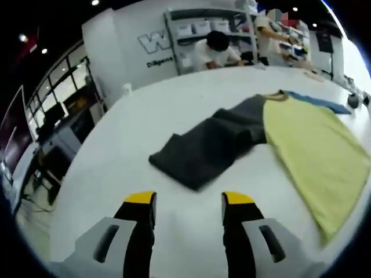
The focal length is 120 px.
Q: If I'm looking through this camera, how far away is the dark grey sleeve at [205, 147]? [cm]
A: 19.8 cm
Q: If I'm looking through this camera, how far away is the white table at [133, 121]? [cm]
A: 37.2 cm
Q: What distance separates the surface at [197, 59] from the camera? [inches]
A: 43.0 in
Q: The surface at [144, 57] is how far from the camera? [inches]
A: 78.1 in
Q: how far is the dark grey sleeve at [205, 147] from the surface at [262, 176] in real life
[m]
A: 0.101 m
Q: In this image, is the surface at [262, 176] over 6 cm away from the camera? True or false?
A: true
